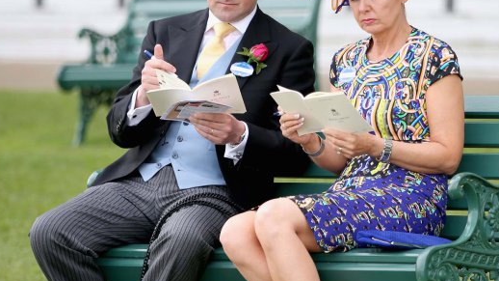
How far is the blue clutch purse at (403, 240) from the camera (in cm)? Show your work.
Endpoints: (355, 240), (450, 240)
True span ≈ 29.5 cm
Apparent span = 450 − 355 = 95 px
Focal length ≈ 2510 px
Depth = focal length × true span ÷ apparent span = 2510 × 29.5 ÷ 95 = 779.4 cm
